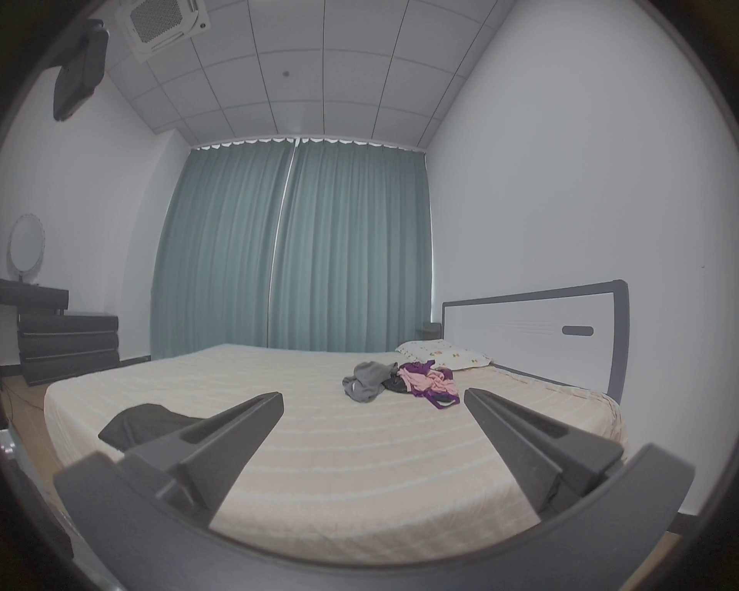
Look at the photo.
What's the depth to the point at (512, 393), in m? 0.68
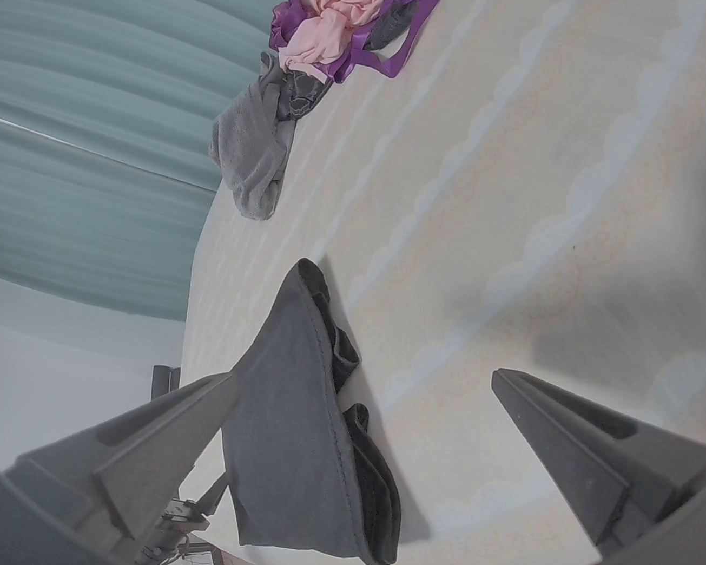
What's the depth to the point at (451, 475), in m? 0.12
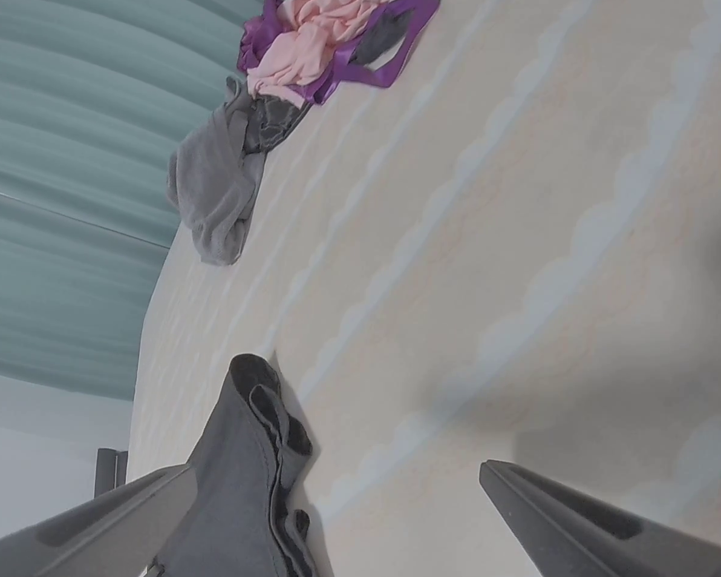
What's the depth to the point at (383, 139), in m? 0.22
